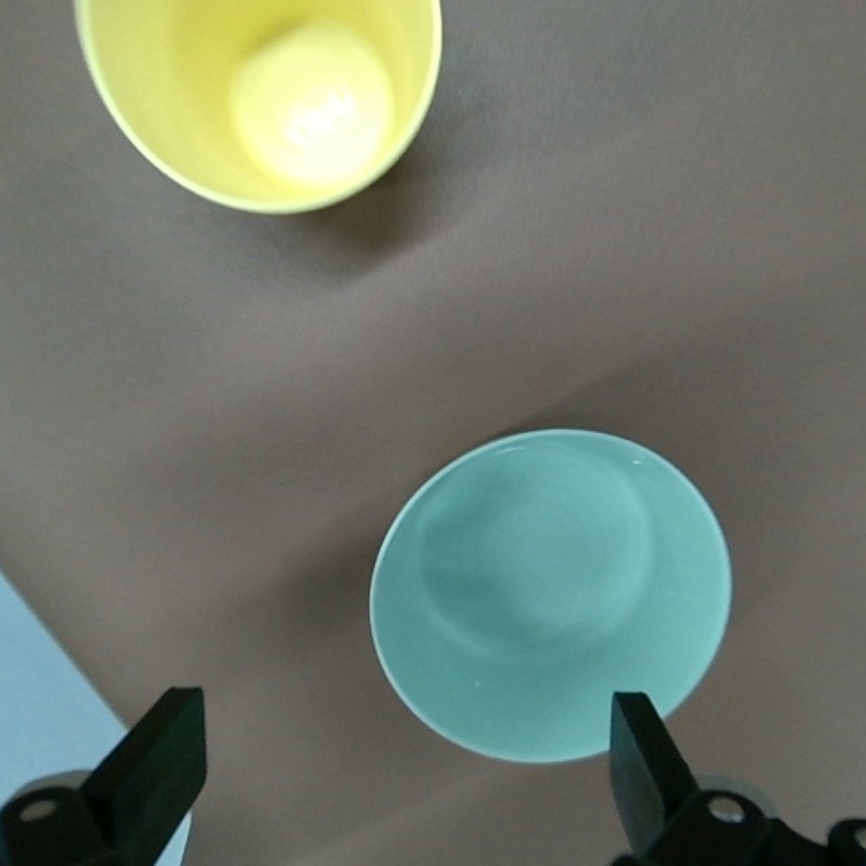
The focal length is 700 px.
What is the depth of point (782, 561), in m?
0.286
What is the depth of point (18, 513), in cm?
25.6
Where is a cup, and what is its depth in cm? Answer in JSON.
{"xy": [275, 107], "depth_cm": 22.4}
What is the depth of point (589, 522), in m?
0.274
